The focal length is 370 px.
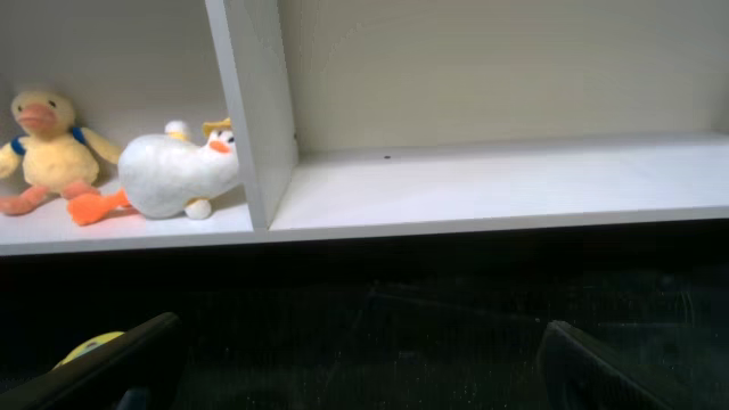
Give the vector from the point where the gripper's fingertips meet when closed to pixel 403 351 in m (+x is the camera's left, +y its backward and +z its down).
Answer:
(-0.033, -0.205, 0.086)

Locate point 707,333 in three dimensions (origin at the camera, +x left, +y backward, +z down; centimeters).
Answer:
(-27.2, -29.2, 9.8)

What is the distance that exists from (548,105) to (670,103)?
0.158m

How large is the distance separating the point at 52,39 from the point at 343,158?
13.52 inches

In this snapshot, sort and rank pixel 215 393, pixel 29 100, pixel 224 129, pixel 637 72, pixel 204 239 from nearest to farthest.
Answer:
pixel 215 393
pixel 204 239
pixel 224 129
pixel 29 100
pixel 637 72

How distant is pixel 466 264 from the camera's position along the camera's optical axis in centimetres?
39.4

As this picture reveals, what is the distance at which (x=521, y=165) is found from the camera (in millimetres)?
411

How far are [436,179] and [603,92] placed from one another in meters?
0.259

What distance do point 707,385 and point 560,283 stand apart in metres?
0.123

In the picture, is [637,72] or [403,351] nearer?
[403,351]

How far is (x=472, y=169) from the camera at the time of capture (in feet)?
1.352

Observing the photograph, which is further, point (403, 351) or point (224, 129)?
point (224, 129)

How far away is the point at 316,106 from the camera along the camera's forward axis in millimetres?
457

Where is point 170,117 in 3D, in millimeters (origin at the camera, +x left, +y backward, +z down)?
(232, -447, -109)

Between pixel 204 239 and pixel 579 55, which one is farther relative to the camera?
pixel 579 55

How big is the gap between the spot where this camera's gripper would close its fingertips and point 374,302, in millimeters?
264

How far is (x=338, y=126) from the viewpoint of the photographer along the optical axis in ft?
1.537

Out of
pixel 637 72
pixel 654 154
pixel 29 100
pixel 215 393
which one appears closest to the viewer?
pixel 215 393

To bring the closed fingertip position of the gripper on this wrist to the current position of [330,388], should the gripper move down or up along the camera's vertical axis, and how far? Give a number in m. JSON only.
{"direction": "down", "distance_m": 0.105}

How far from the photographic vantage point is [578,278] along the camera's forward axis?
36.0 centimetres

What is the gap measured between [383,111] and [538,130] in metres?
0.204

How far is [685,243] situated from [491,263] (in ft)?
0.667

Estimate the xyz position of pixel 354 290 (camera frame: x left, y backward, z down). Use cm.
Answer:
(0.8, -37.4, 8.2)

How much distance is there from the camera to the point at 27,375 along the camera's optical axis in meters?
0.314

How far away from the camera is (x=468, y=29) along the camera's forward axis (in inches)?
16.72

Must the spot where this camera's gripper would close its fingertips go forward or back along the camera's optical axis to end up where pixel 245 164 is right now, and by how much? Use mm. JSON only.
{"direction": "forward", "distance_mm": 195}

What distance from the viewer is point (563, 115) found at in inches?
18.61
